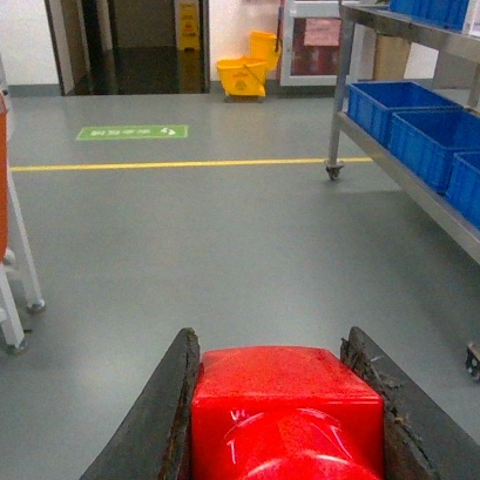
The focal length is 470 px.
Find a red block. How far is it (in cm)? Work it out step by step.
Position in the image: (286, 420)
Edge pixels: (193, 429), (383, 429)
Span in pixels = 383 - 193 = 190 px
True span: about 2.8 cm
Depth = focal length * true span / span in pixels = 470 * 2.8 / 190 = 6.9 cm
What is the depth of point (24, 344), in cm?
154.2
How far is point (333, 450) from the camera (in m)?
0.072
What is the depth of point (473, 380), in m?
1.416
